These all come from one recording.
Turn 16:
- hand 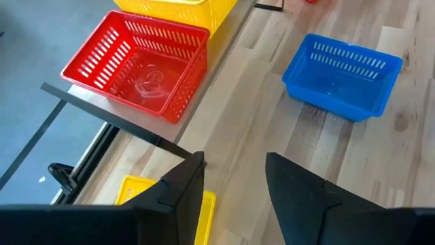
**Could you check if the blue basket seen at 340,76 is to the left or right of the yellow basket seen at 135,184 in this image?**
right

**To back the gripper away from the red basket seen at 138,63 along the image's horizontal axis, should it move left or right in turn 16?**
right

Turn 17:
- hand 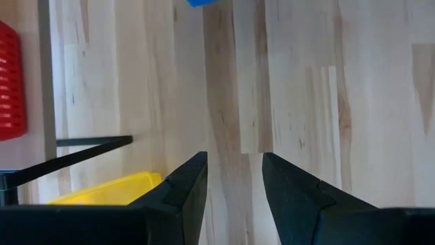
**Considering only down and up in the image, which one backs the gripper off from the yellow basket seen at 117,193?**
up

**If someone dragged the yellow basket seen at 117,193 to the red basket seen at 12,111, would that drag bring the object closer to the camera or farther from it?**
closer

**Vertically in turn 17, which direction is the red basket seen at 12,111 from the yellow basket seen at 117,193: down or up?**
up

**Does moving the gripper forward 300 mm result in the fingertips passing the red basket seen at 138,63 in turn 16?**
yep

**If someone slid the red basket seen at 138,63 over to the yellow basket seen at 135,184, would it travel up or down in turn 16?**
down

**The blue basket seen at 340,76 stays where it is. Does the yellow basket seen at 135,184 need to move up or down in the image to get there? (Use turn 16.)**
up

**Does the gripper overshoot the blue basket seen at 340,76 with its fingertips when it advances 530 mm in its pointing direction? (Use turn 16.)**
yep

